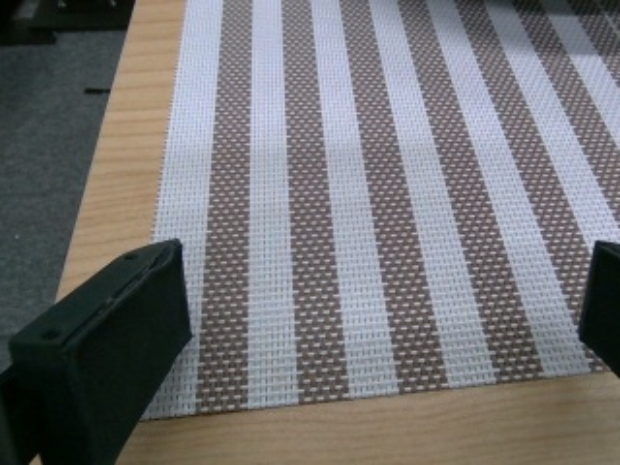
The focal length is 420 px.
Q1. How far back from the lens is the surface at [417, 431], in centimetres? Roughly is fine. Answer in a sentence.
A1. Seen from the camera, the surface at [417, 431] lies at a depth of 9 cm.

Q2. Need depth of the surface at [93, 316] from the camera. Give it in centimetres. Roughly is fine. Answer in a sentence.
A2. From the viewpoint of this photo, the surface at [93, 316] is 6 cm away.

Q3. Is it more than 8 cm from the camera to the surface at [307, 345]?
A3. yes

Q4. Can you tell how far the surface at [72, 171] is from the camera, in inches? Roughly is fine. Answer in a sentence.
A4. Relative to the camera, the surface at [72, 171] sits at a depth of 39 in.

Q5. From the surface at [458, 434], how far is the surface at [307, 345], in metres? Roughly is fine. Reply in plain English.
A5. Straight-line distance, the surface at [458, 434] to the surface at [307, 345]: 0.04 m.

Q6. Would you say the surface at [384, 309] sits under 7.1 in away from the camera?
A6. yes

